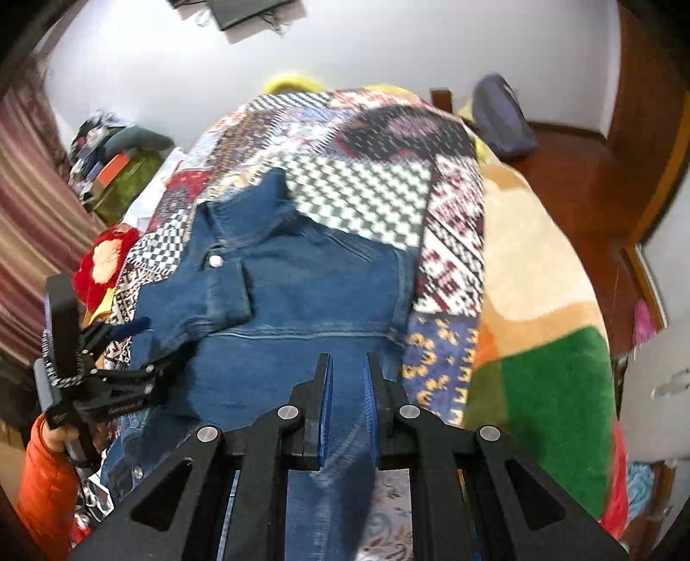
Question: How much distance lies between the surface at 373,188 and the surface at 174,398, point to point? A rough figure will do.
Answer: 368mm.

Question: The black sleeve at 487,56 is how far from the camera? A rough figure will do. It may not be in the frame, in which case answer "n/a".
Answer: n/a

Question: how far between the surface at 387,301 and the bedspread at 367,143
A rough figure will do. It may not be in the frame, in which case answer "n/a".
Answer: 302mm.

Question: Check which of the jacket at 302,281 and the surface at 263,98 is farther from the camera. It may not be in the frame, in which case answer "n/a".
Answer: The surface at 263,98.

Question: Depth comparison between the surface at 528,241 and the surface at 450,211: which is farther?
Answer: The surface at 450,211.

